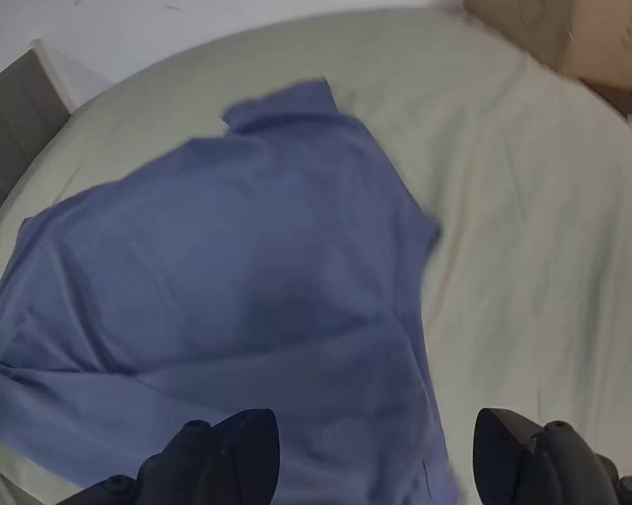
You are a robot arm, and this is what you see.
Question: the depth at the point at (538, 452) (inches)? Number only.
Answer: 2.2

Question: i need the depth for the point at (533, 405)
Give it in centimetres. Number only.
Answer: 15.0

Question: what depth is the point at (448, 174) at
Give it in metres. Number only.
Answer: 0.279

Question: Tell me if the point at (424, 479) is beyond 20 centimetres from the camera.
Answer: no

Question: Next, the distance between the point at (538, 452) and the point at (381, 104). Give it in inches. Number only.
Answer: 15.9

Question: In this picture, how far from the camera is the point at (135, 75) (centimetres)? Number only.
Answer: 90.4

